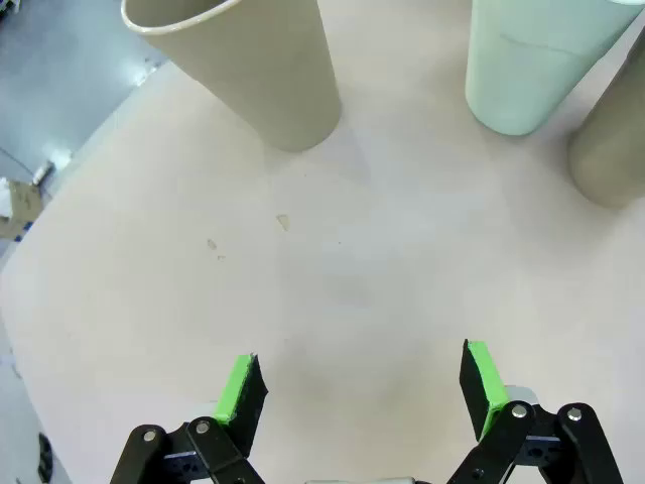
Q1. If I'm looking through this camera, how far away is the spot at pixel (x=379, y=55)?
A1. ~0.260 m

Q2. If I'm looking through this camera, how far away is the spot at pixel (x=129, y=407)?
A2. ~0.268 m

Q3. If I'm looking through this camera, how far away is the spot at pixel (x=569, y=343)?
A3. ~0.206 m

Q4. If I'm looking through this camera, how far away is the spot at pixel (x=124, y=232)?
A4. ~0.289 m

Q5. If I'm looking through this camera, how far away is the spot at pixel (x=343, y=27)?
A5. ~0.271 m

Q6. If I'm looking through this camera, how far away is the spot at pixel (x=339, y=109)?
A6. ~0.249 m

